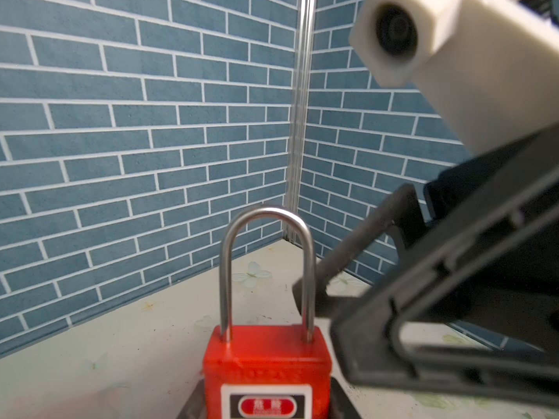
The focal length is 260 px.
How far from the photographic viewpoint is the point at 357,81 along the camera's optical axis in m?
0.68

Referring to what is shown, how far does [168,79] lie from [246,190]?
1.034 ft

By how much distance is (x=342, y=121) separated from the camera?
2.363 feet

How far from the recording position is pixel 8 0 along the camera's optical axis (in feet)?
1.18

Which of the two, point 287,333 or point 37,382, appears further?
point 37,382

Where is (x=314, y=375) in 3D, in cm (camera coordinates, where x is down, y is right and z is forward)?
(4.6, 1.0, 7.4)

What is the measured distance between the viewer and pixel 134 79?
0.49 m

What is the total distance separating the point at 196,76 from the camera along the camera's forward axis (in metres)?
0.57

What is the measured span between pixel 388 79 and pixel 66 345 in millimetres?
613

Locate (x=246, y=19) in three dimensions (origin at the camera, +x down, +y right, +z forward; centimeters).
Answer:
(-38.6, -7.7, 61.9)

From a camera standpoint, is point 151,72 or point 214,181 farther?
point 214,181

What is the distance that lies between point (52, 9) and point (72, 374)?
20.56 inches

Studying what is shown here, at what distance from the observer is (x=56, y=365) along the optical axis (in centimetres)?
40.3

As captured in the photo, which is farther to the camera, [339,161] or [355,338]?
[339,161]

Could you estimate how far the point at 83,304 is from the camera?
0.51 meters

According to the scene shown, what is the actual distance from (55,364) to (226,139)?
21.21 inches

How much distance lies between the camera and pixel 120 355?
430 mm

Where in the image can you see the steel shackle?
(267, 266)
